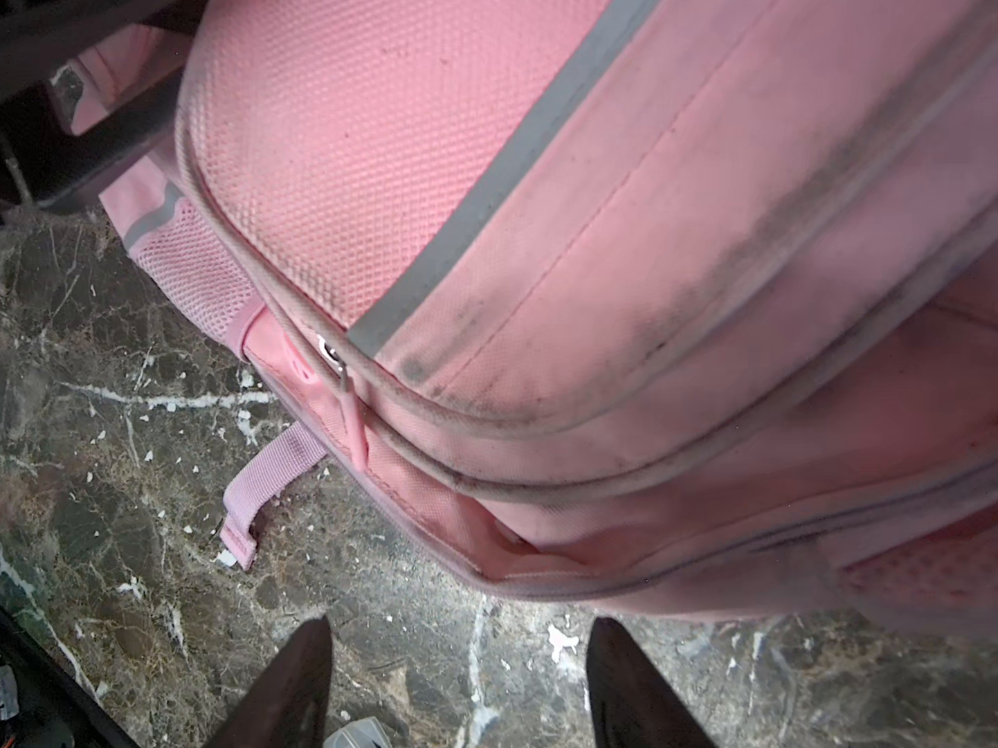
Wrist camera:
Query: Placing a thin print of this photo face down on a lightbox and looking down through the paper, which side would the pink strap at <296, 450> appear on: left or right?
Result: Right
Query: In a 180-degree rotated copy of this photo, is the gripper to the right of the pink strap at <296, 450>?
Result: No
